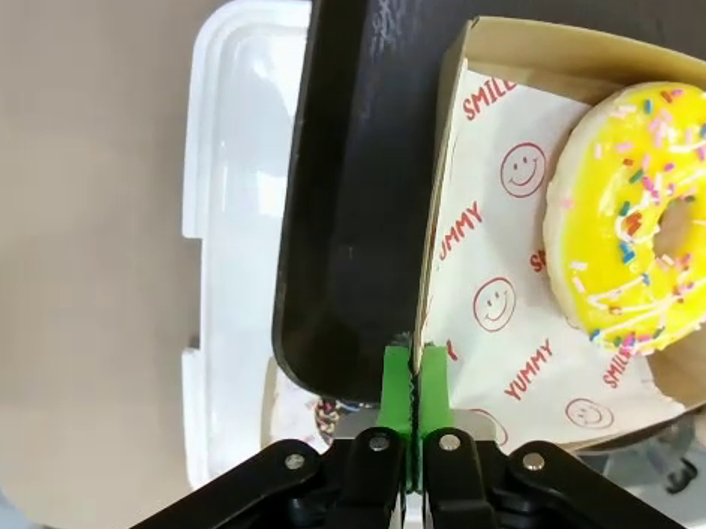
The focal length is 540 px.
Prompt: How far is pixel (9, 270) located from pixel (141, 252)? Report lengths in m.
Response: 0.141 m.

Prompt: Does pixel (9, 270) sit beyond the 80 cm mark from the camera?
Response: Nope.

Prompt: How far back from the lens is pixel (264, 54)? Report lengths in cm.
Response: 36.7 cm.

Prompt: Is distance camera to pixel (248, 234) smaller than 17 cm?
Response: Nope.

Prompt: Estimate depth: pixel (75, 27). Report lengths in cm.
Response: 36.2 cm.

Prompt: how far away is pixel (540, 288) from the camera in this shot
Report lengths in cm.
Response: 16.3 cm.

